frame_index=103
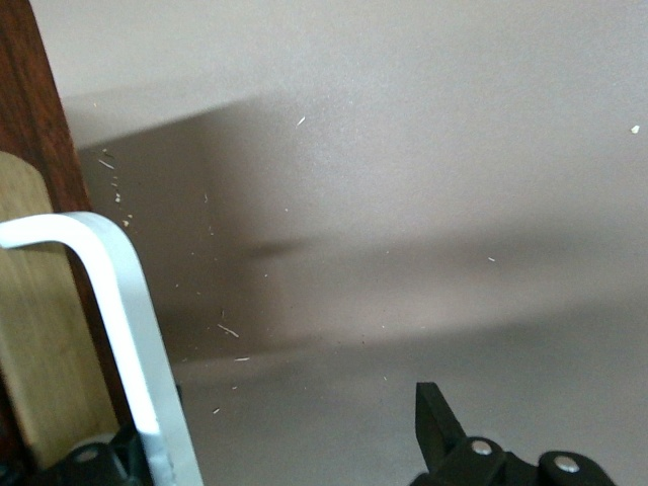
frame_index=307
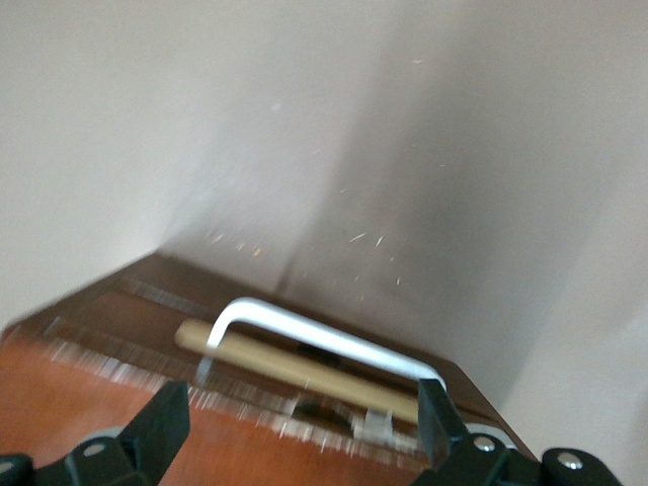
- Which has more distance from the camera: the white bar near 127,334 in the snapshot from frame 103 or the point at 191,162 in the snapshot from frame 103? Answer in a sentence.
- The point at 191,162 in the snapshot from frame 103 is the farther one.
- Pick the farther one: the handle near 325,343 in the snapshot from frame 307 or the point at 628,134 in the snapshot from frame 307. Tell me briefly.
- Farther: the point at 628,134 in the snapshot from frame 307
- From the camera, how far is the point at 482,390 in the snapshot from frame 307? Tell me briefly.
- Somewhere near 44.3 cm.
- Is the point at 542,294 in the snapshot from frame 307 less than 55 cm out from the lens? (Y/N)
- Y
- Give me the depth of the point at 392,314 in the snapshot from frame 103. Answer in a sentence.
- I'd estimate 25.0 cm.
